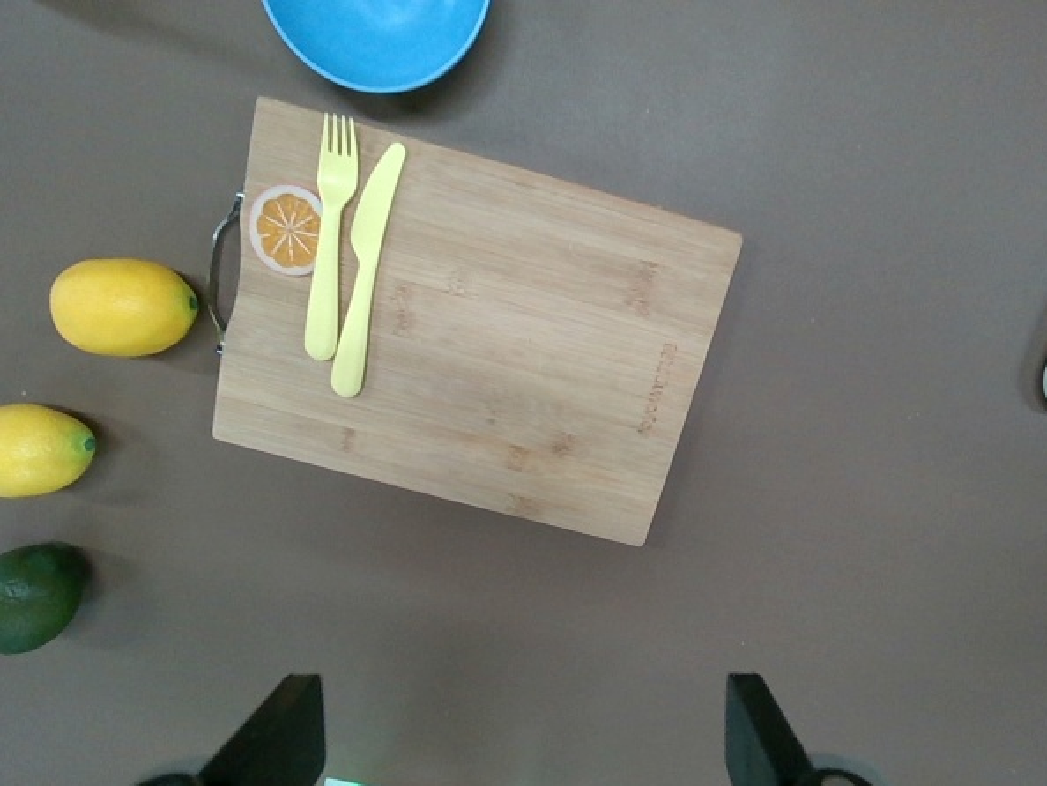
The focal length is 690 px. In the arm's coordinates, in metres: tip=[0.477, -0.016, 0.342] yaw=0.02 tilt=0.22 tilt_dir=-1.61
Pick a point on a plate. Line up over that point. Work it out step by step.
Plate: pixel (371, 44)
Going straight down, the gripper lands at: (559, 375)
Offset right in the picture ≈ -0.112 m
Offset up in the picture ≈ 0.211 m
Picture right, in the arm's axes = (cos(yaw), sin(yaw)) = (cos(0.02), sin(0.02)) = (1.000, 0.020)
Picture up, in the arm's axes = (-sin(yaw), cos(yaw)) = (-0.020, 1.000)
Move = offset right × picture right + offset up × picture up = -0.112 × (1.000, 0.020) + 0.211 × (-0.020, 1.000) = (-0.116, 0.209) m
New position = tip + move = (0.477, -0.016) + (-0.116, 0.209) = (0.361, 0.193) m
Distance to move = √((-0.116)² + 0.209²) = 0.239 m
Already lined up (within 0.02 m)? 0.239 ≥ 0.02, so no
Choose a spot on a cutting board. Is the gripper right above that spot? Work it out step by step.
Cutting board: pixel (547, 309)
Going straight down, the gripper lands at: (559, 375)
Offset right in the picture ≈ -0.007 m
Offset up in the picture ≈ 0.046 m
Picture right, in the arm's axes = (cos(yaw), sin(yaw)) = (cos(0.02), sin(0.02)) = (1.000, 0.020)
Picture up, in the arm's axes = (-sin(yaw), cos(yaw)) = (-0.020, 1.000)
Move = offset right × picture right + offset up × picture up = -0.007 × (1.000, 0.020) + 0.046 × (-0.020, 1.000) = (-0.008, 0.046) m
New position = tip + move = (0.477, -0.016) + (-0.008, 0.046) = (0.469, 0.030) m
Distance to move = √((-0.008)² + 0.046²) = 0.047 m
Lined up (within 0.02 m)? 0.047 ≥ 0.02, so no
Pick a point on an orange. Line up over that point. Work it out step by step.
Orange: pixel (288, 210)
Going straight down, the gripper lands at: (559, 375)
Offset right in the picture ≈ -0.176 m
Offset up in the picture ≈ 0.115 m
Picture right, in the arm's axes = (cos(yaw), sin(yaw)) = (cos(0.02), sin(0.02)) = (1.000, 0.020)
Picture up, in the arm's axes = (-sin(yaw), cos(yaw)) = (-0.020, 1.000)
Move = offset right × picture right + offset up × picture up = -0.176 × (1.000, 0.020) + 0.115 × (-0.020, 1.000) = (-0.178, 0.111) m
New position = tip + move = (0.477, -0.016) + (-0.178, 0.111) = (0.299, 0.095) m
Distance to move = √((-0.178)² + 0.111²) = 0.210 m
Already lined up (within 0.02 m)? 0.210 ≥ 0.02, so no
